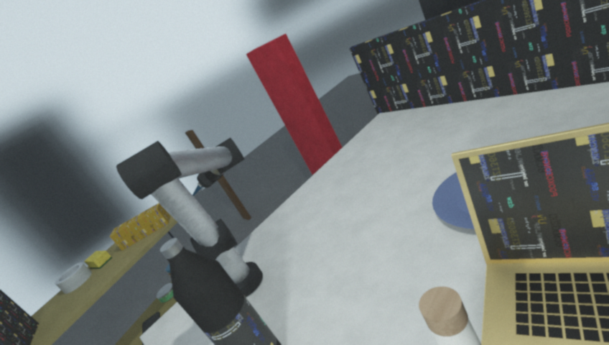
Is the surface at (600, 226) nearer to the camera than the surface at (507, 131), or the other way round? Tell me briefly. The nearer one is the surface at (600, 226).
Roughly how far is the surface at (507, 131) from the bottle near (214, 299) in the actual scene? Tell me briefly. About 84.8 cm.
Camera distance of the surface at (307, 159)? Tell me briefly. Looks like 253.4 cm.
